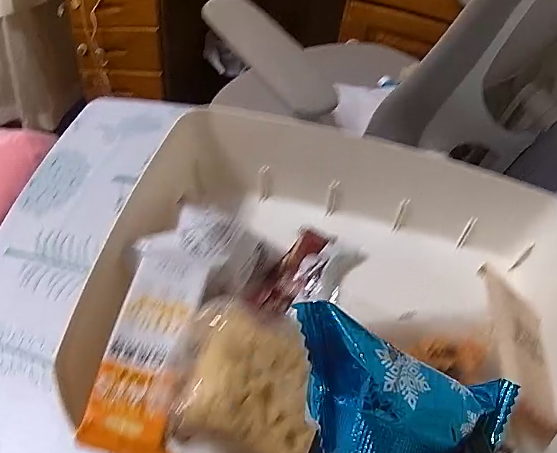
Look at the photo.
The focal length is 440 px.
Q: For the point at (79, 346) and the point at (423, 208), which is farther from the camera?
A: The point at (423, 208)
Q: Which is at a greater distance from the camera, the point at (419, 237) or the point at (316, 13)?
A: The point at (316, 13)
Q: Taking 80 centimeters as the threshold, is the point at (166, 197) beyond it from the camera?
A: No
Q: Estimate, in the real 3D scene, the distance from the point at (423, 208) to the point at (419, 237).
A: Approximately 3.3 centimeters
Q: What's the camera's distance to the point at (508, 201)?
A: Approximately 31.9 centimeters
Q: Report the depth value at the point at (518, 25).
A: Approximately 33.0 centimeters
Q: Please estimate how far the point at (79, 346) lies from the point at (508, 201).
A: Approximately 32.4 centimeters
